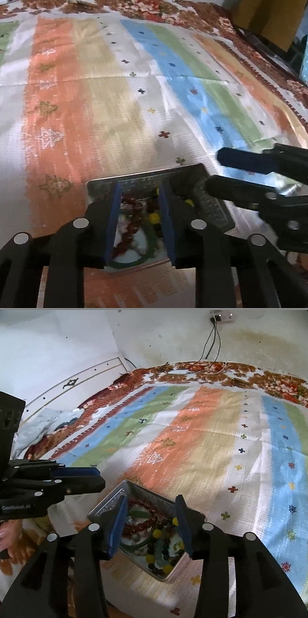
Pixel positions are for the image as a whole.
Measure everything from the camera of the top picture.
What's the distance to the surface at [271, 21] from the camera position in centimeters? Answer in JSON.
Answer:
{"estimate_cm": 81.2}
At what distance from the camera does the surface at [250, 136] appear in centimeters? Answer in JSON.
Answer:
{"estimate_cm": 43.6}
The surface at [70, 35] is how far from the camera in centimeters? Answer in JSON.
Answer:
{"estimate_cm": 46.2}
